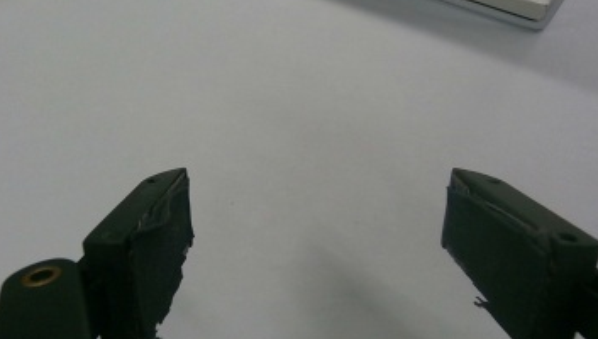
Depth estimate for the spot at pixel (485, 287), please. Use mm. Number only. Answer: 84
Let me know whether the spot at pixel (190, 305) is farther from the camera than 80 millimeters. Write 1 for yes and 0 for no. Answer: 1
closer one? the spot at pixel (437, 248) / the spot at pixel (105, 333) Answer: spot at pixel (105, 333)
